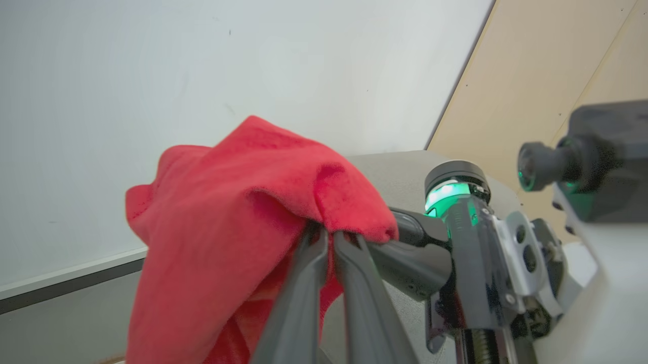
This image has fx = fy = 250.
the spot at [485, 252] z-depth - 120 mm
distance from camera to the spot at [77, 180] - 451 mm
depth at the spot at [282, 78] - 665 mm
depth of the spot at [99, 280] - 560 mm
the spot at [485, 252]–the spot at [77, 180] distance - 644 mm
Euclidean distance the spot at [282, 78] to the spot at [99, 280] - 672 mm
